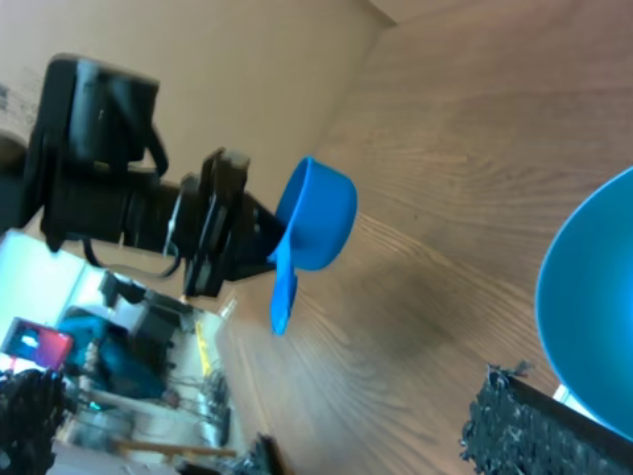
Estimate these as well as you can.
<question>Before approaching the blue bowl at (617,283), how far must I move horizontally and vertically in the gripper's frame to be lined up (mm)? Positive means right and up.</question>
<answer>222, -71</answer>
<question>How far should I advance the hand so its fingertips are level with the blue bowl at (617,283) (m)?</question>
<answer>0.168</answer>
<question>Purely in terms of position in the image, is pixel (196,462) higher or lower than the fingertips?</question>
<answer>lower</answer>
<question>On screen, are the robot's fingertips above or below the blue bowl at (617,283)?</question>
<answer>below</answer>
